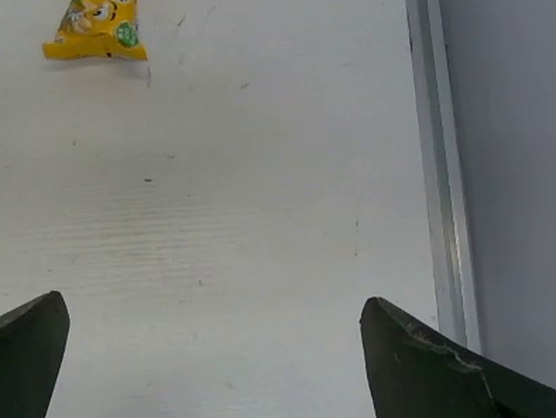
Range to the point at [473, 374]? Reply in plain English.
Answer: Relative to the camera, the point at [473, 374] sits at a depth of 9.2 cm.
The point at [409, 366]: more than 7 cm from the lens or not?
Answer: Yes.
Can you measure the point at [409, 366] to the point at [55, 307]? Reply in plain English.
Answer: The actual distance between the point at [409, 366] and the point at [55, 307] is close to 8.9 cm.
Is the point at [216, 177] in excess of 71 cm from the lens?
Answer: No.
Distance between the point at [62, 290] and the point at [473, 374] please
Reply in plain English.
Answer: Measured point to point, the point at [62, 290] and the point at [473, 374] are 28.7 cm apart.
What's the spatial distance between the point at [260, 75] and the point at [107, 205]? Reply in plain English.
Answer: The vector from the point at [260, 75] to the point at [107, 205] has a length of 13.5 cm.
